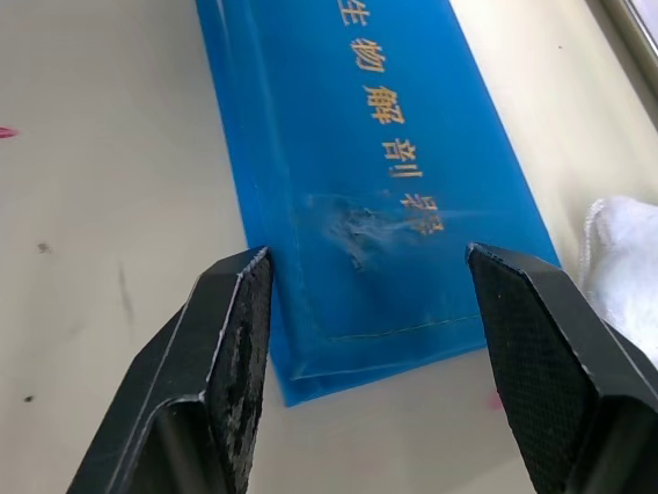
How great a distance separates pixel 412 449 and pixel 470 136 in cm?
8.6

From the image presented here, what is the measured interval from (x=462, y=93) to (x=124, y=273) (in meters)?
0.11

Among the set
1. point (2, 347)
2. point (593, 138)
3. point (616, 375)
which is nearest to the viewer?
point (616, 375)

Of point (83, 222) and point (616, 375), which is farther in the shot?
point (83, 222)

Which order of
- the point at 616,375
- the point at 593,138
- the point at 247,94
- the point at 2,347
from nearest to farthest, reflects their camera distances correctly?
the point at 616,375
the point at 2,347
the point at 247,94
the point at 593,138

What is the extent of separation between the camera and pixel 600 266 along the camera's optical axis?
13.5 centimetres

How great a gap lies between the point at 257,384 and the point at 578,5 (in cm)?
23.1

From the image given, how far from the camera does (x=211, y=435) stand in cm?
6.0

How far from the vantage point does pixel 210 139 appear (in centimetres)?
12.5

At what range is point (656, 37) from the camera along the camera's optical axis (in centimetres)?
21.1

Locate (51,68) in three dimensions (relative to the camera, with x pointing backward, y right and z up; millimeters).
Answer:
(-119, -75, 48)

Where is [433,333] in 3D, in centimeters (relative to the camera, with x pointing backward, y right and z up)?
(-10.2, 2.3, -1.9)

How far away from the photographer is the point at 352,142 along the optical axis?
0.369 ft

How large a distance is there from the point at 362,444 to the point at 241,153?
79mm

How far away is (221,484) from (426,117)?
10.2cm

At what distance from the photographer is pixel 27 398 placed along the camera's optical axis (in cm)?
9.3

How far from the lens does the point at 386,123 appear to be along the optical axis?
119mm

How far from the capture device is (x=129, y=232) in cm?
11.0

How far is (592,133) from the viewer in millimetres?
178

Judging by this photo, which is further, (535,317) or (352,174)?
(352,174)

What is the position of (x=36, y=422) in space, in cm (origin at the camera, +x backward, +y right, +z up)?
(-9.2, -5.9, -3.5)

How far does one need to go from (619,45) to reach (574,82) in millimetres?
49

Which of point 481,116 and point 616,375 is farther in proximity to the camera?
point 481,116
